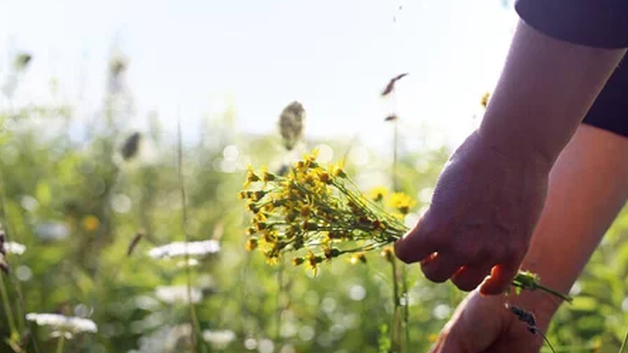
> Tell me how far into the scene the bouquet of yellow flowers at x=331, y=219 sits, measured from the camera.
870 millimeters
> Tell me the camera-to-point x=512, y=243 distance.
839 millimeters
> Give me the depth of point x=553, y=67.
824 millimeters
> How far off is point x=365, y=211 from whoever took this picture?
878 millimeters
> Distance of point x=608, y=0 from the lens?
812 millimeters
